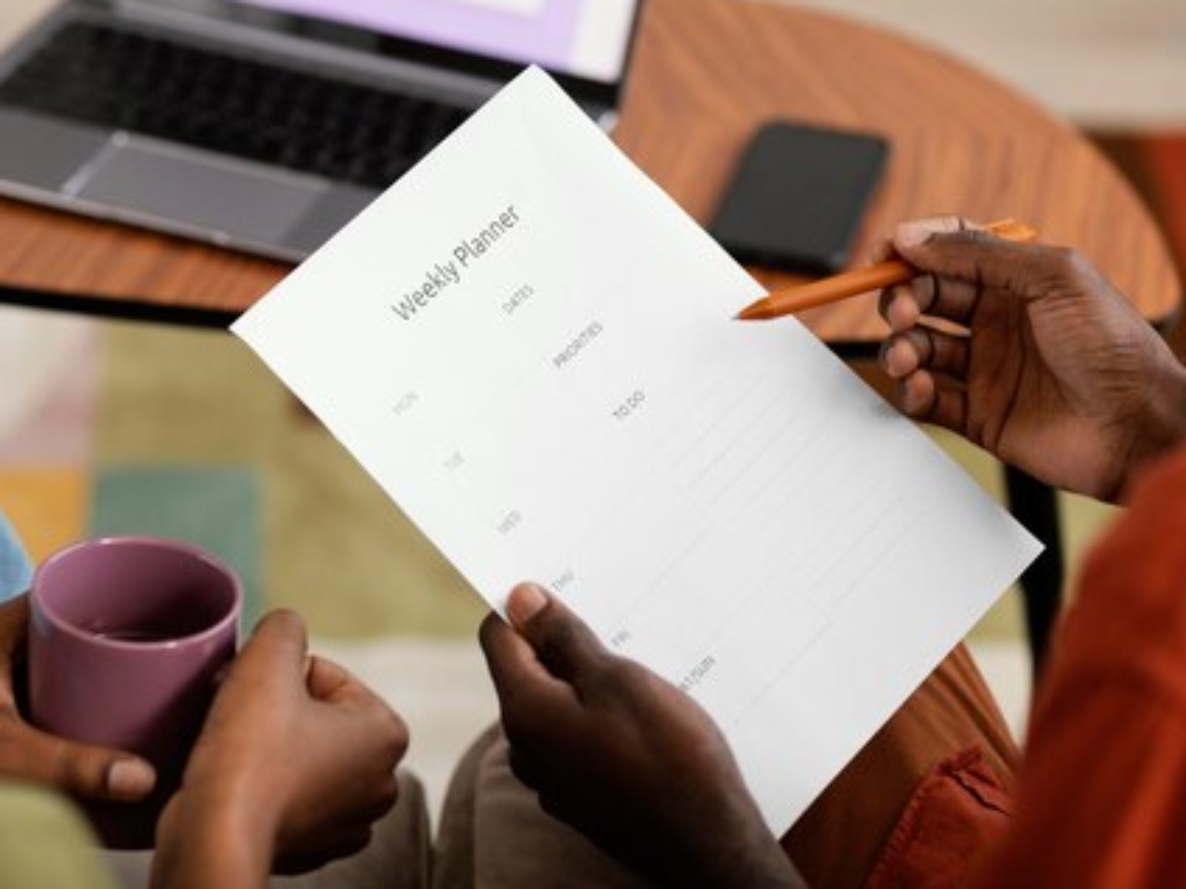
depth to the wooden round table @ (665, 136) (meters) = 1.8
